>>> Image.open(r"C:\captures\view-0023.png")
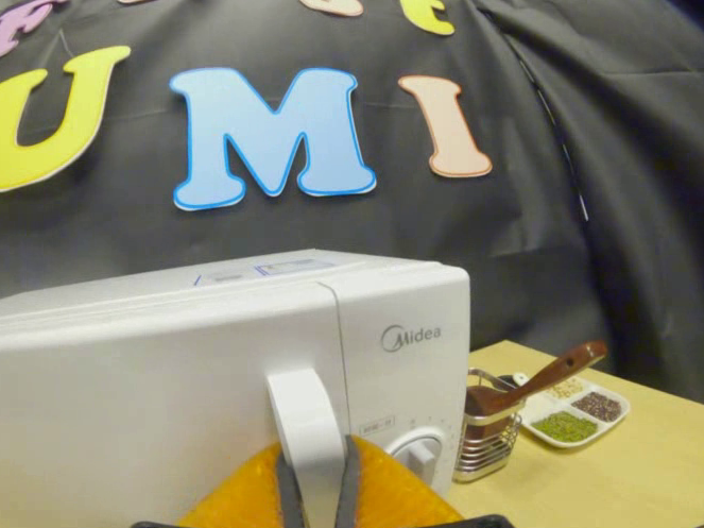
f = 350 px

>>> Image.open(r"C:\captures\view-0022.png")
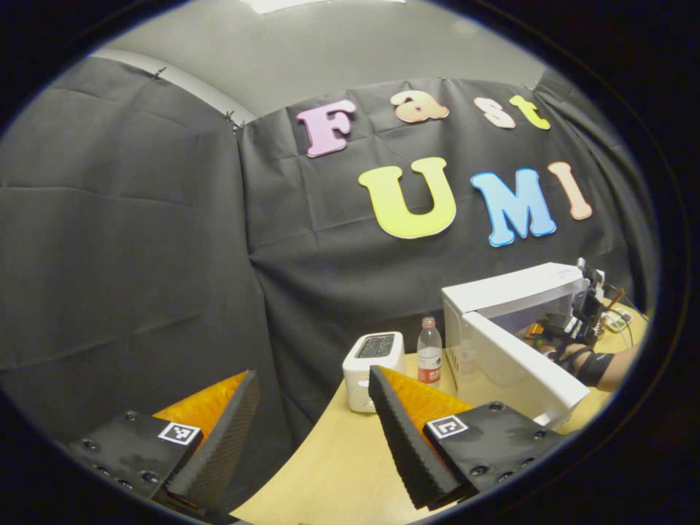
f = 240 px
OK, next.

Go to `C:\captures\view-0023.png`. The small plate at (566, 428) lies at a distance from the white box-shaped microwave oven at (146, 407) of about 44.8cm.
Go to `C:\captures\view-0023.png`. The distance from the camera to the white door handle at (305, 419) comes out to 11.3cm.
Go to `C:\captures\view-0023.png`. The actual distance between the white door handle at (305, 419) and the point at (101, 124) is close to 60.3cm.
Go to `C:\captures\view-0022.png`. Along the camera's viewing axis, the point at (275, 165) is 93.1cm out.
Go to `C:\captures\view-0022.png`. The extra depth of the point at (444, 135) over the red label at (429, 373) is 27.3cm.
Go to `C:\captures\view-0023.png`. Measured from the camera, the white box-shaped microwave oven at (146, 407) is 10.8cm away.
